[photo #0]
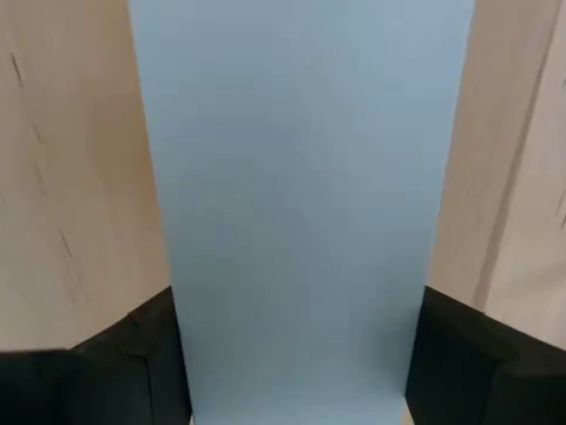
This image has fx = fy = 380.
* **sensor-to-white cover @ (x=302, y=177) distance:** 6.3 cm
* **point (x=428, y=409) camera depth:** 8.1 cm
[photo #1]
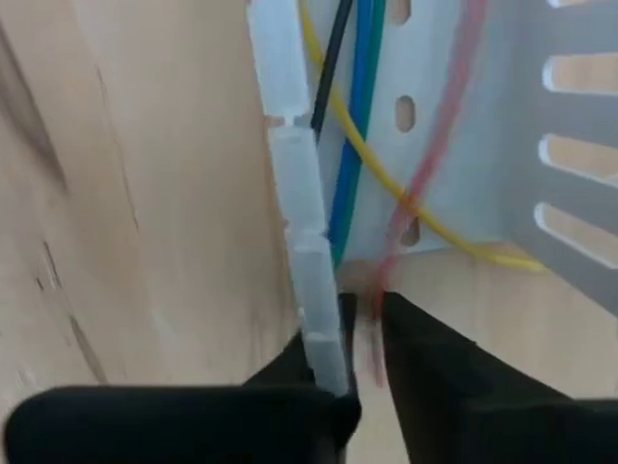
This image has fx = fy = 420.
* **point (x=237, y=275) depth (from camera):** 10.3 cm
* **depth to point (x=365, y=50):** 8.5 cm
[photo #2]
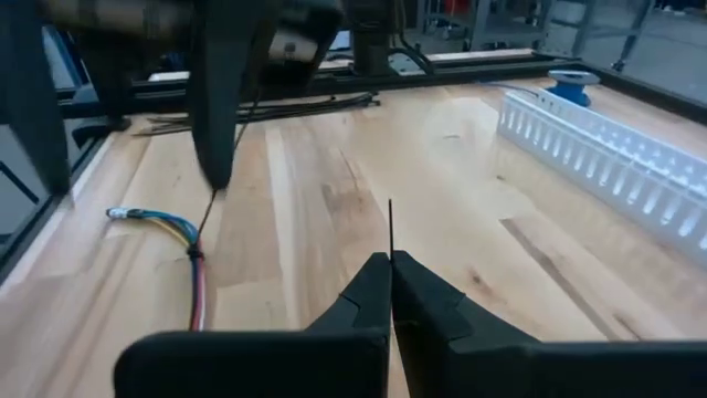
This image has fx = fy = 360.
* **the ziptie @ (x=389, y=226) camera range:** 28.8 cm
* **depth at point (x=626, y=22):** 318.3 cm
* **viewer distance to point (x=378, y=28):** 51.1 cm
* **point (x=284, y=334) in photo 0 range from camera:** 7.5 cm
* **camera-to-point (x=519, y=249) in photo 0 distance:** 18.8 cm
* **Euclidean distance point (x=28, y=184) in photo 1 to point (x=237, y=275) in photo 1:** 5.0 cm
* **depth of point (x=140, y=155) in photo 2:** 38.6 cm
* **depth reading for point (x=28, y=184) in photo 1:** 9.4 cm
